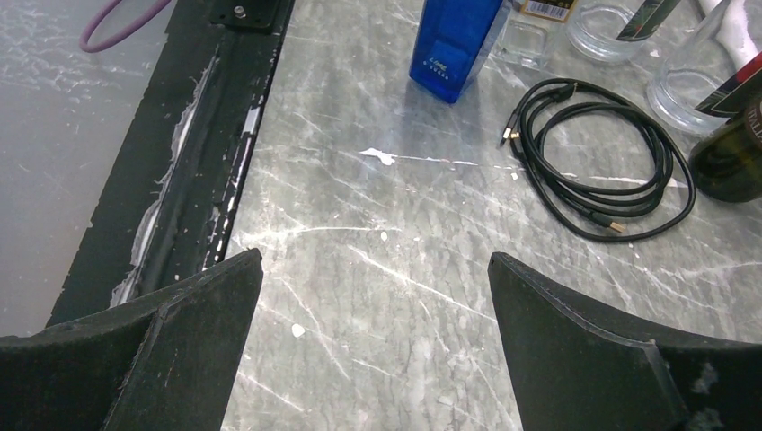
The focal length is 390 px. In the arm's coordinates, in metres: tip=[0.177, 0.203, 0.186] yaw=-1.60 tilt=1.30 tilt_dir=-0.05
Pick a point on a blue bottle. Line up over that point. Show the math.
Blue bottle: pixel (461, 22)
Where the gripper would land: (368, 329)
Error right in the picture ~ 0.074 m
Error up in the picture ~ 0.243 m
Picture right, in the arm's axes = (cos(yaw), sin(yaw)) = (cos(-1.60), sin(-1.60)) = (-0.029, -1.000)
Picture up, in the arm's axes = (-sin(yaw), cos(yaw)) = (1.000, -0.029)
Move = error right * picture right + error up * picture up = 0.074 * (-0.029, -1.000) + 0.243 * (1.000, -0.029) = (0.241, -0.081) m
New position = tip + move = (0.177, 0.203) + (0.241, -0.081) = (0.418, 0.122) m
Length of the move = sqrt(0.241**2 + (-0.081)**2) = 0.254 m
Already lined up (within 0.02 m)? 0.254 >= 0.02, so no
